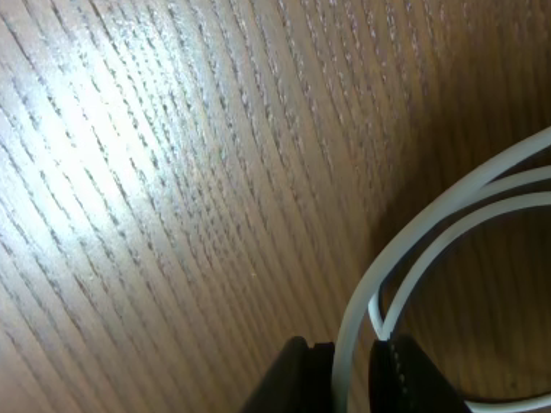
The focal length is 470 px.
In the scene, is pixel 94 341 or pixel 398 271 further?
pixel 94 341

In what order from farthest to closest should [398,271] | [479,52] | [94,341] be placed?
[94,341] → [398,271] → [479,52]

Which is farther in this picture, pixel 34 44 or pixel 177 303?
pixel 177 303

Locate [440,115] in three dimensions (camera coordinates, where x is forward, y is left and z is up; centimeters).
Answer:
(10.2, -3.7, 2.1)

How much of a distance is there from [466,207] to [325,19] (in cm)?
5.5

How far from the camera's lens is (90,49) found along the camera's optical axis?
0.107 m

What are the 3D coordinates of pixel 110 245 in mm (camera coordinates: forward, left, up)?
(130, 42, -10)

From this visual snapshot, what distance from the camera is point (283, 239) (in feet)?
0.399

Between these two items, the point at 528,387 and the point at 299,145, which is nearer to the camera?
the point at 299,145

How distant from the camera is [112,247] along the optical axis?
0.130 m

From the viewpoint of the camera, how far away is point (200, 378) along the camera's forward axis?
147 millimetres

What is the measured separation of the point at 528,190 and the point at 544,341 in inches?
1.93

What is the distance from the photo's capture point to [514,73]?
0.311ft

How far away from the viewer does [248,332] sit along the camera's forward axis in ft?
0.448

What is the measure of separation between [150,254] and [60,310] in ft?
0.113

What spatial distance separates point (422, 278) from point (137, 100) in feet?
0.270

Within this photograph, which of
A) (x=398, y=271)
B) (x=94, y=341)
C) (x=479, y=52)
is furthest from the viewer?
(x=94, y=341)

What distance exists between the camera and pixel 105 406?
0.157 m

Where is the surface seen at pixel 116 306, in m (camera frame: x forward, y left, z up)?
(0.139, 0.043, -0.028)

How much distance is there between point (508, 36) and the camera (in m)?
0.092

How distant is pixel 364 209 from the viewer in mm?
115

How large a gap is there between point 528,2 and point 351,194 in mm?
57

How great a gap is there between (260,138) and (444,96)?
43 mm
